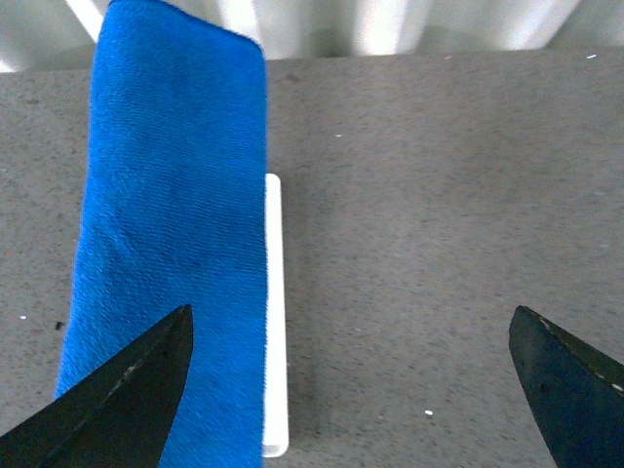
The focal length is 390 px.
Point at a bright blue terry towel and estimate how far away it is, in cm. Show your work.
Pixel: (172, 228)
Endpoints: (80, 231), (263, 236)
Size in pixels = sqrt((263 - 80)^2 + (236 - 231)^2) = 183 px
Physical size: about 9.5 cm
Distance from the camera = focal length * physical size / size in pixels = 390 * 9.5 / 183 = 20.2 cm
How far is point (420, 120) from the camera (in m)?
0.42
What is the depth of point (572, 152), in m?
0.41
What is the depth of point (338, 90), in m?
0.44
